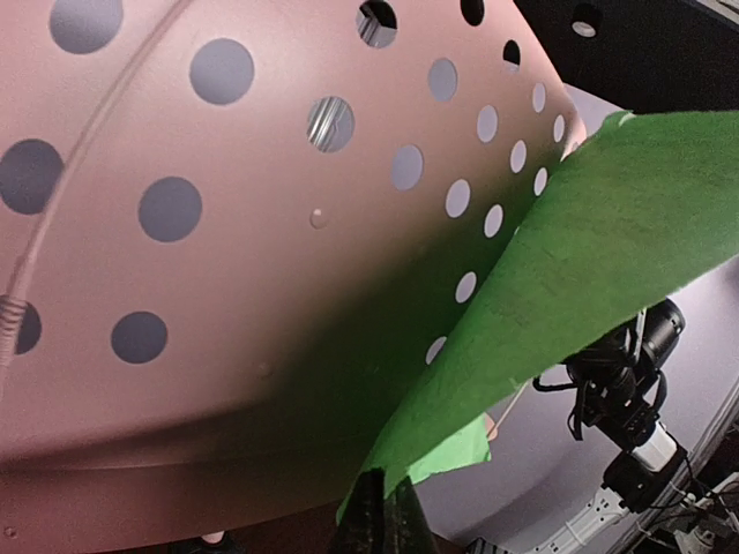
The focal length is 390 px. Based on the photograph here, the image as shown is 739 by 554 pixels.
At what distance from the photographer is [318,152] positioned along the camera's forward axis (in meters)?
0.128

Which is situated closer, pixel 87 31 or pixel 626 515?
pixel 87 31

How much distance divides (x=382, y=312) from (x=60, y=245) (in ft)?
0.457

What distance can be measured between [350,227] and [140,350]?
0.090 m

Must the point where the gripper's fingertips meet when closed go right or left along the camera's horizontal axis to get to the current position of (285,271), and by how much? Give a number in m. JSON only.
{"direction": "left", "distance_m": 0.035}

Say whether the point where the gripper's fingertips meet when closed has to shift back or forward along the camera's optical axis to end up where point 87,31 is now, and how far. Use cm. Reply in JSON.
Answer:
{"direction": "back", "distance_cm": 3.1}

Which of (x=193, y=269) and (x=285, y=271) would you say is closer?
(x=193, y=269)

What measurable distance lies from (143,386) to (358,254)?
98 millimetres

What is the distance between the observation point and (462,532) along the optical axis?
0.738m

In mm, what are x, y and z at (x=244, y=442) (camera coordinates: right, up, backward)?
(-60, -68, -155)

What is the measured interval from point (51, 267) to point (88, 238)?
14 millimetres

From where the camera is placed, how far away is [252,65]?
98 millimetres

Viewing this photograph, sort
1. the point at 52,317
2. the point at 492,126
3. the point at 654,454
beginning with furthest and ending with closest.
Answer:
the point at 654,454, the point at 492,126, the point at 52,317

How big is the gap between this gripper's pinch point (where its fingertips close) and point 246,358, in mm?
74

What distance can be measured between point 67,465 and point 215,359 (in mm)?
72

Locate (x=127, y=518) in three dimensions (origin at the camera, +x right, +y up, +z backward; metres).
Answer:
(-0.090, -0.082, -0.101)

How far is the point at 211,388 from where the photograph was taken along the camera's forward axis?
5.26 inches

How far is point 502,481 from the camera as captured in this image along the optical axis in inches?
27.85

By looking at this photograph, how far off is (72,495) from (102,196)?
103 millimetres

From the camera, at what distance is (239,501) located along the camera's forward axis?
138 millimetres

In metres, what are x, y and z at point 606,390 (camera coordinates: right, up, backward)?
(0.198, -0.090, -0.293)

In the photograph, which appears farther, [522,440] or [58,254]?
[522,440]

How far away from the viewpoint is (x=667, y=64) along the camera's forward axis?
1523mm

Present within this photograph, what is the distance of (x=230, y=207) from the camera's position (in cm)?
11.4

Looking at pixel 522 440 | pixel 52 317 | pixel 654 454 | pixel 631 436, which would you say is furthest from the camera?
pixel 522 440

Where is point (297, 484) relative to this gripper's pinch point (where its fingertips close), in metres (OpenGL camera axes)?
(-0.040, -0.039, -0.070)

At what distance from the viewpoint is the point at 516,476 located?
698 mm
